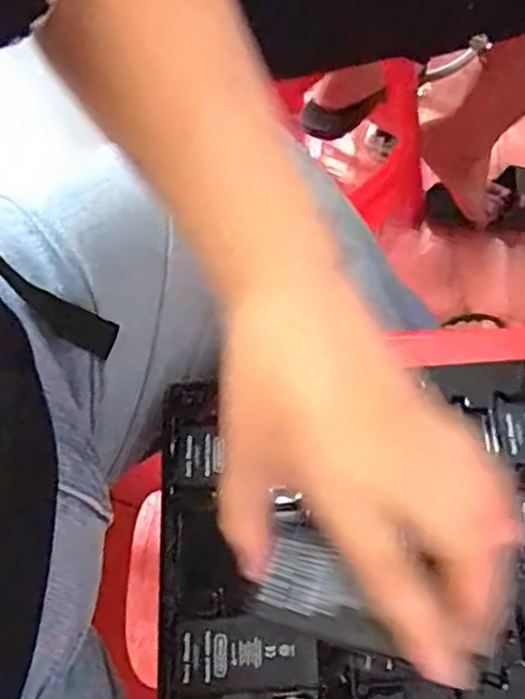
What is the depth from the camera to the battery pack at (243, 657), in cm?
41.1
